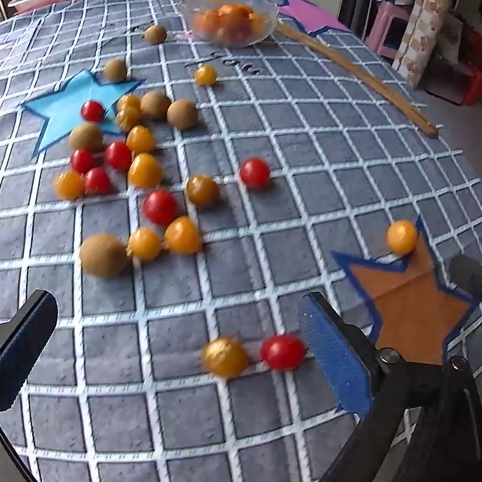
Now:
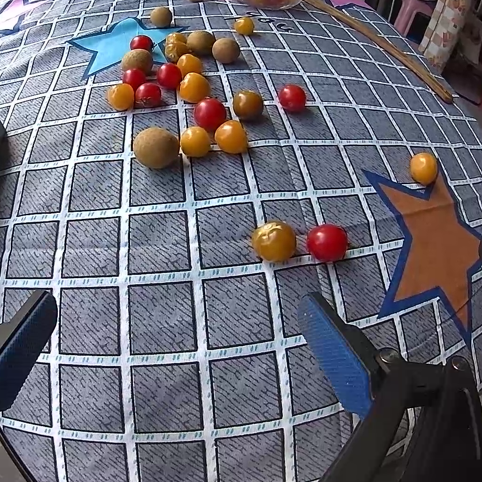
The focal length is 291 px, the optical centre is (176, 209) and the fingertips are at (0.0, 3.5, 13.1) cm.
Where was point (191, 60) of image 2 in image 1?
[142, 135]
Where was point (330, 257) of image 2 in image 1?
[286, 365]
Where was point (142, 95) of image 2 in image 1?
[89, 184]
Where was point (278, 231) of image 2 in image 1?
[226, 353]
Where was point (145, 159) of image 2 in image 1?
[93, 269]
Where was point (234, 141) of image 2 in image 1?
[186, 242]
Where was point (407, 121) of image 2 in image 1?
[386, 174]
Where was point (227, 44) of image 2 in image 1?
[182, 108]
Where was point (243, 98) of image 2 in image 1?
[197, 185]
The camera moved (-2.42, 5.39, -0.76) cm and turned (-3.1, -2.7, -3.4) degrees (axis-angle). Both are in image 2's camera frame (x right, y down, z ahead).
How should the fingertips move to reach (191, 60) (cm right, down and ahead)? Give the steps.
Match in image 1: (142, 135)
Lens distortion: too large to triangulate
Estimated depth ≈ 21.4 cm
Right of the camera ≈ 1.3 cm
Down from the camera ≈ -12.1 cm
From the fingertips = (right, down, depth) - fingertips = (1.3, -12.1, 21.4) - (0.0, 3.5, 13.1) = (1.3, -15.6, 8.3) cm
Is that point where the fingertips would close? no
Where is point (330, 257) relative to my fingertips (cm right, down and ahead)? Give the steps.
Match in image 1: (286, 365)
Lens distortion: too large to triangulate
Estimated depth ≈ 13.8 cm
Right of the camera ≈ 8.3 cm
Down from the camera ≈ 2.6 cm
From the fingertips = (right, down, depth) - fingertips = (8.3, 2.6, 13.8) - (0.0, 3.5, 13.1) = (8.3, -0.9, 0.7) cm
Is that point where the fingertips would close? no
